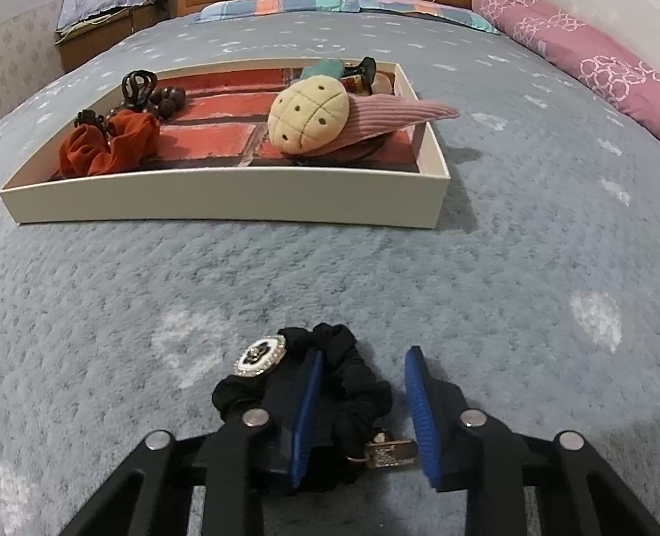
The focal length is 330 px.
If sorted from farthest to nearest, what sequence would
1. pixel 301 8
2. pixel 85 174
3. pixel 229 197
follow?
pixel 301 8, pixel 85 174, pixel 229 197

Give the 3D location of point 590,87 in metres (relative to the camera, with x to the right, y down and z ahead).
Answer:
(0.651, -0.471, 0.560)

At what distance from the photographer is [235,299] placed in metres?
0.145

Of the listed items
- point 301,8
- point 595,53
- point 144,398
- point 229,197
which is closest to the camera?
point 144,398

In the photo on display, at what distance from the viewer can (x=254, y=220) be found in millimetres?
178

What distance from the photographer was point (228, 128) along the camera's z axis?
0.255 m

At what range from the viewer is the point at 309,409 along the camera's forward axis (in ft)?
0.266

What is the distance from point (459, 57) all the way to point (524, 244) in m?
0.540

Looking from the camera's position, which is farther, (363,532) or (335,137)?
(335,137)

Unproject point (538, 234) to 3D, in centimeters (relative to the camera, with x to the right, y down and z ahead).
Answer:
(12.5, -2.1, 17.2)

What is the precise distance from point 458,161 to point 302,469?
22.5 centimetres

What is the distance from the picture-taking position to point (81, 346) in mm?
124

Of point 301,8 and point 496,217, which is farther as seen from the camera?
point 301,8

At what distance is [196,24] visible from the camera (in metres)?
0.971

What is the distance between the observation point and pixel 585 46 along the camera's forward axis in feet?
1.919

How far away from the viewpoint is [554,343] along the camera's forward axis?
124 mm

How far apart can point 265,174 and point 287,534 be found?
0.149m

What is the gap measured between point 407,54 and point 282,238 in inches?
19.89

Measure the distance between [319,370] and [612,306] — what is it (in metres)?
0.162

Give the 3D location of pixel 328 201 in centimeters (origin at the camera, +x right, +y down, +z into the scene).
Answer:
(-0.1, -3.3, 16.4)

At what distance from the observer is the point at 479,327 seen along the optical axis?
13.3 centimetres

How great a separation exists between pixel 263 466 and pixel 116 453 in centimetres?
8.3

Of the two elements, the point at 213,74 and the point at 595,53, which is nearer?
the point at 213,74
